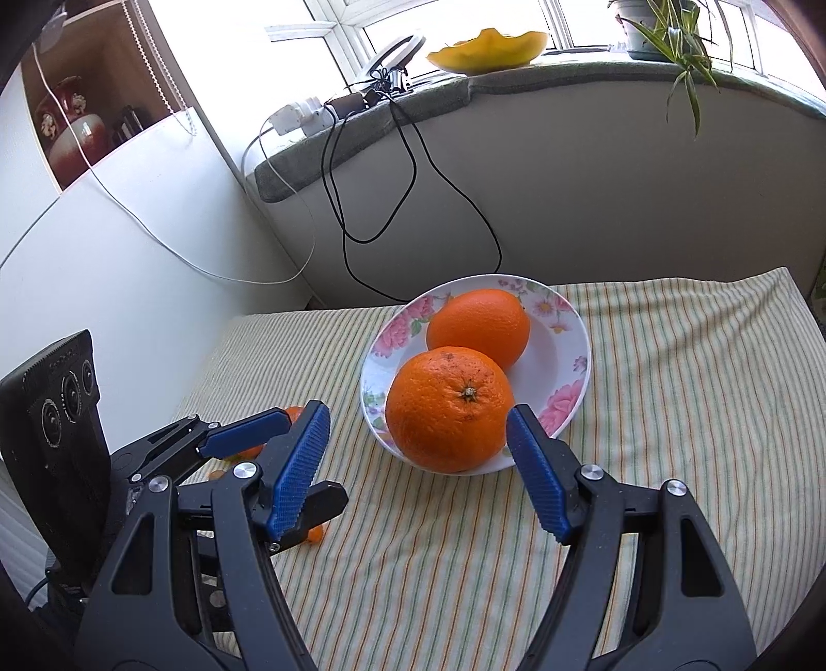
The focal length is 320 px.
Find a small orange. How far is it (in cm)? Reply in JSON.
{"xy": [451, 397], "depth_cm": 15.8}
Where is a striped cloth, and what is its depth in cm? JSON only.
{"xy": [434, 572], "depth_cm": 15.8}
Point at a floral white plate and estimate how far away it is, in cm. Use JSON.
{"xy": [549, 378], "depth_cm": 21.2}
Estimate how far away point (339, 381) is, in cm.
30.8
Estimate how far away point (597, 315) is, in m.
0.24
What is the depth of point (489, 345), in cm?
20.4
